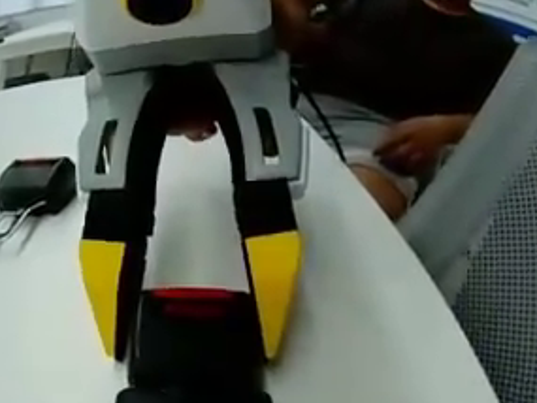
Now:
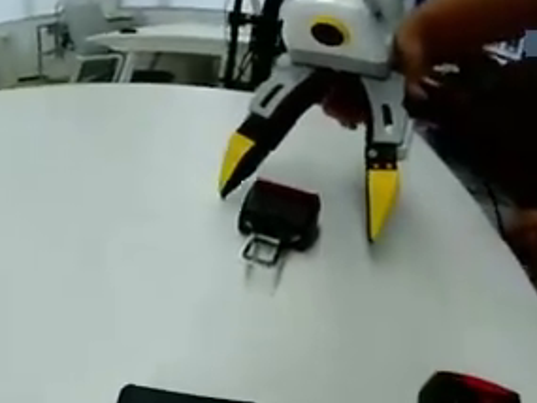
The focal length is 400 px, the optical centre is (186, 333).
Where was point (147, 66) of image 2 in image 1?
[23, 72]
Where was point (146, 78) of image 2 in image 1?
[17, 83]
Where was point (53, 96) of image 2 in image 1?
out of view
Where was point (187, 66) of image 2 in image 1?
[65, 62]
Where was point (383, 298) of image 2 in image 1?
hidden
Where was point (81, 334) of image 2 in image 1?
out of view
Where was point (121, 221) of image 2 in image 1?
out of view
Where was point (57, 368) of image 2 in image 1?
out of view
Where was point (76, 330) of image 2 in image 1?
out of view
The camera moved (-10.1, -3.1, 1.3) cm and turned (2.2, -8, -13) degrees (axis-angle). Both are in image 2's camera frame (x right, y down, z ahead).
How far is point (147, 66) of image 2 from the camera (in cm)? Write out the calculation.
In image 1: (23, 72)
Lens distortion: too large to triangulate
Depth by eye: about 180.0 cm
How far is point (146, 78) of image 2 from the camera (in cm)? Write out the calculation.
In image 1: (17, 83)
Lens distortion: too large to triangulate
Depth by eye: about 170.2 cm
